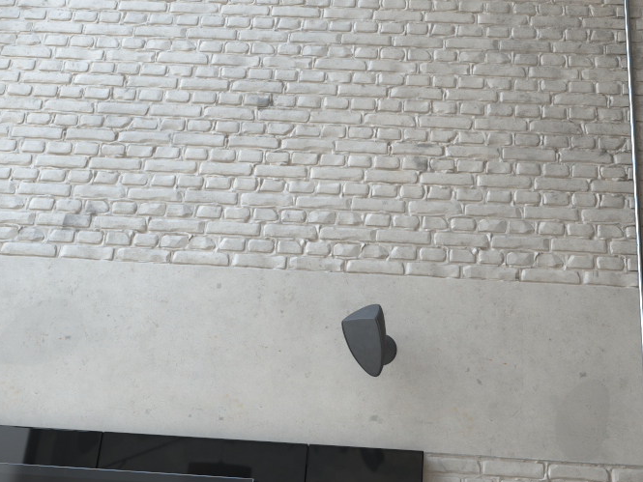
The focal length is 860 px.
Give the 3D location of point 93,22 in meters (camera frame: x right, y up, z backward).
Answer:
(-1.20, 1.15, -4.56)

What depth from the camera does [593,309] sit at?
3.79 metres

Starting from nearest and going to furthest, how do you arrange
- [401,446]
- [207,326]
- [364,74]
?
[401,446] → [207,326] → [364,74]

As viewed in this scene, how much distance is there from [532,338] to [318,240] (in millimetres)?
1082

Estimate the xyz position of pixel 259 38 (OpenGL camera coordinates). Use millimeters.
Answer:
(-320, 1054, -4435)

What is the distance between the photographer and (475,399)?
3710 millimetres

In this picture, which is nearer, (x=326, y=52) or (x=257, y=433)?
(x=257, y=433)

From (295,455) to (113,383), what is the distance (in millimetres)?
891

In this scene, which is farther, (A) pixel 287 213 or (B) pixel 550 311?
(A) pixel 287 213

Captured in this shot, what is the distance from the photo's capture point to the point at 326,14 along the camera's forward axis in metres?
4.45

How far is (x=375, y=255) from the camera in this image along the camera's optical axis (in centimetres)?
398

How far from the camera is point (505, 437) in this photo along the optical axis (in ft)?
12.0

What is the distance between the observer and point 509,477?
3.60m

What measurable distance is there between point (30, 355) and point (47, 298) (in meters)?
0.27

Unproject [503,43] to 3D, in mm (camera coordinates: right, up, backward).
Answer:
(930, 1010, -4298)

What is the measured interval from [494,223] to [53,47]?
96.7 inches

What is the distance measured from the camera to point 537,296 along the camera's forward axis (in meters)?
3.84

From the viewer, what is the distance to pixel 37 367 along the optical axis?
394 cm

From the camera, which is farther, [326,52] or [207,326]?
[326,52]

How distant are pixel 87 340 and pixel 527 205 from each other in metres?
2.12

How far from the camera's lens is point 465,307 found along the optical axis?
12.6 ft

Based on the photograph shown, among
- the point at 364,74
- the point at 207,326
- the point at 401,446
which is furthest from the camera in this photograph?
the point at 364,74

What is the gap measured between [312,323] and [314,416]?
416mm
